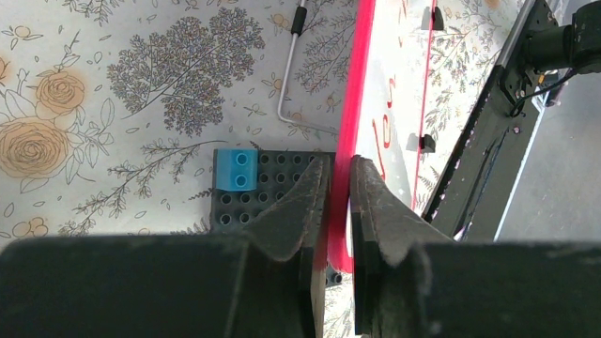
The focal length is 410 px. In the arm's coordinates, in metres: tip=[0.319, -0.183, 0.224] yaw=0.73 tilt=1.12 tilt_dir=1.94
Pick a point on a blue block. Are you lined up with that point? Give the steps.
Blue block: pixel (236, 160)
Going straight down, the gripper lands at: (189, 167)
Gap right in the image ≈ 0.028 m
Gap up in the image ≈ 0.006 m
Image right, in the arm's axes = (cos(yaw), sin(yaw)) = (cos(0.73), sin(0.73)) = (0.745, 0.667)
Image up, in the arm's axes = (-sin(yaw), cos(yaw)) = (-0.667, 0.745)
Move = gap right × image right + gap up × image up = 0.028 × (0.745, 0.667) + 0.006 × (-0.667, 0.745) = (0.017, 0.023) m
New position = tip + move = (0.319, -0.183) + (0.017, 0.023) = (0.336, -0.160) m
Distance to move = √(0.017² + 0.023²) = 0.029 m
Lined up (within 0.02 m)? 0.029 ≥ 0.02, so no
